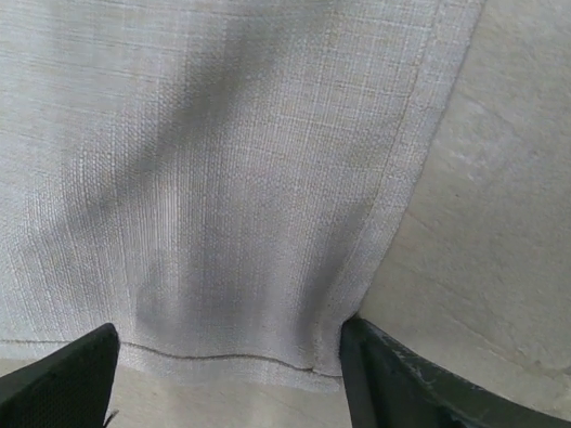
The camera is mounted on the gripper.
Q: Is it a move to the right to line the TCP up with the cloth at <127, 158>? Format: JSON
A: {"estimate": false}
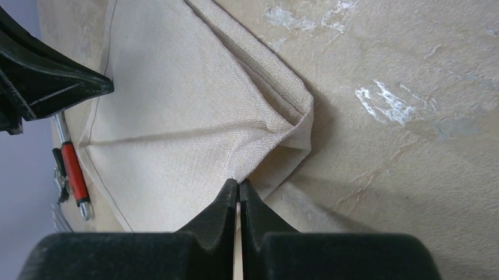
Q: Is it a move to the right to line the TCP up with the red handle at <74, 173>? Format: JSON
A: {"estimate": false}
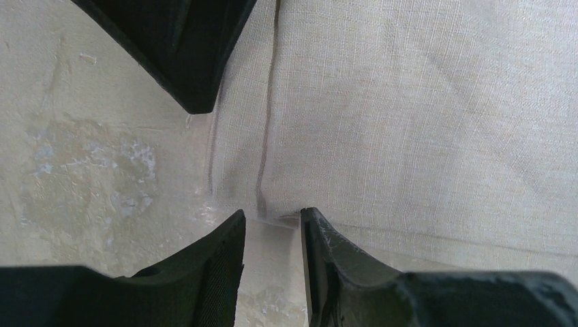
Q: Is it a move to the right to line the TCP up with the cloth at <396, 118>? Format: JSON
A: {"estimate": true}
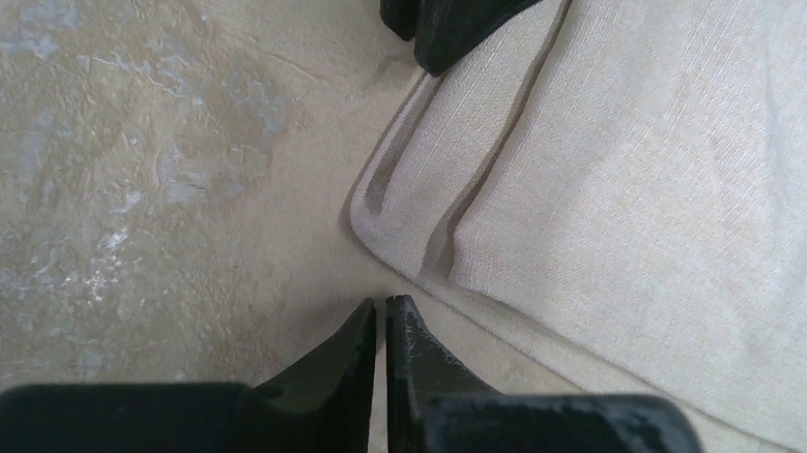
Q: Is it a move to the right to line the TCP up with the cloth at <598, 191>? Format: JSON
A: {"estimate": true}
